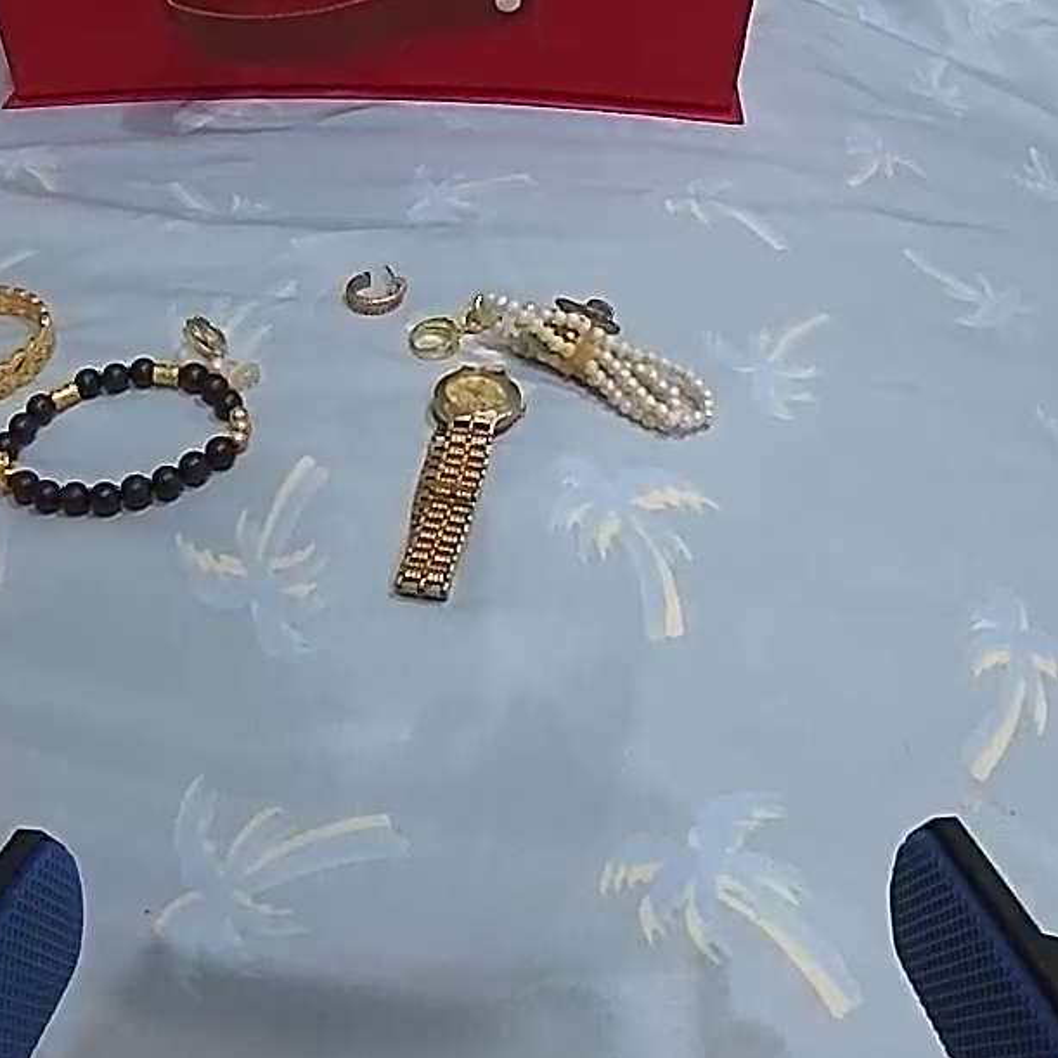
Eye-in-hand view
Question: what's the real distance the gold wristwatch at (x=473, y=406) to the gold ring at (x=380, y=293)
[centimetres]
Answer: 6.1 centimeters

